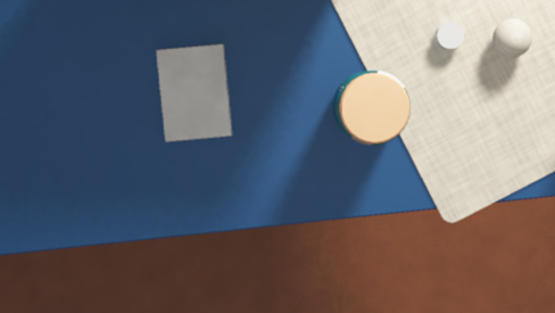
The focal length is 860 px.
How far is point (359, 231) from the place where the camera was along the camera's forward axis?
183.3 cm

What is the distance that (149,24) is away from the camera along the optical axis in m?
1.01

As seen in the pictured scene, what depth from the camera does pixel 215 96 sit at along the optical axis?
992 mm

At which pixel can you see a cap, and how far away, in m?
(449,35), 0.982 m

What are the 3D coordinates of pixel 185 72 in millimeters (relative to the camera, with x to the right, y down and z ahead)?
(-105, -96, 990)

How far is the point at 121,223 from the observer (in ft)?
3.37

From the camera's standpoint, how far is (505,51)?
0.97 metres

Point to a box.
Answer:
[195, 92]

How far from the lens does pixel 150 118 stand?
3.335 feet

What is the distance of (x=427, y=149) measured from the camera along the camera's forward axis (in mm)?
1012

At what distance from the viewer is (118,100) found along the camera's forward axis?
1015mm
